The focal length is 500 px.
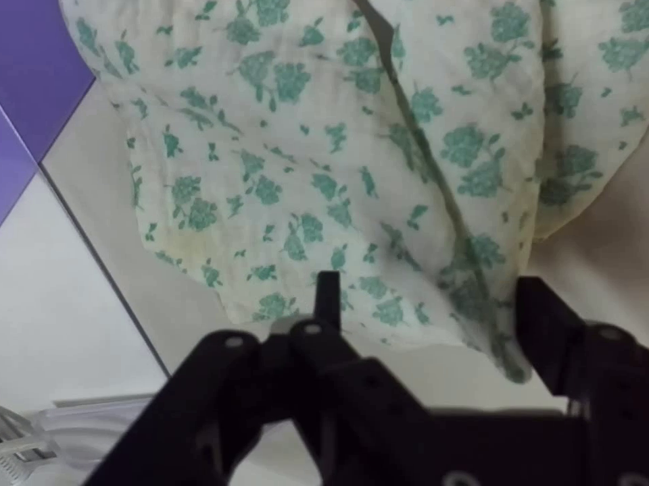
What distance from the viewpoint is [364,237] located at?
198 millimetres

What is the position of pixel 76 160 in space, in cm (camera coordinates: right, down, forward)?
(-11.9, -3.9, 24.2)

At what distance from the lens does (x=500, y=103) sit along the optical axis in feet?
0.53

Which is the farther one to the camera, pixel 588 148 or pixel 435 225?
pixel 588 148

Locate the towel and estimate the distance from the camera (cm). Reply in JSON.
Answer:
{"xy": [310, 162], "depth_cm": 18.1}

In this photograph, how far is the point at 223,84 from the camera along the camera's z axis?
0.580 ft

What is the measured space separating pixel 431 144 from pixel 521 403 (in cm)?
20.0

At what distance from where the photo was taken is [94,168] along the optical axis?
0.799 ft

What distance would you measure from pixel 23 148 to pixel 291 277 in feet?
0.47

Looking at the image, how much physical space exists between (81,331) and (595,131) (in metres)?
0.29

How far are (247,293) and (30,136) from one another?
0.13 m

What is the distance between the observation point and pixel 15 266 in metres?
0.28

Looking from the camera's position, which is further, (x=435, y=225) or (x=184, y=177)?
(x=184, y=177)

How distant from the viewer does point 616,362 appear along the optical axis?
0.337ft

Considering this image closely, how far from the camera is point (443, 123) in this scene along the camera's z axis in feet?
0.53

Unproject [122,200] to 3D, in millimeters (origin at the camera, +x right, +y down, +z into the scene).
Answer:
(-101, -21, 251)

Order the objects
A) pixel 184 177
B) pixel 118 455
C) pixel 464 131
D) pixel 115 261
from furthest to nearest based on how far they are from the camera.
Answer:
1. pixel 115 261
2. pixel 184 177
3. pixel 464 131
4. pixel 118 455

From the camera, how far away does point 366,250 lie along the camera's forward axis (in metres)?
0.20
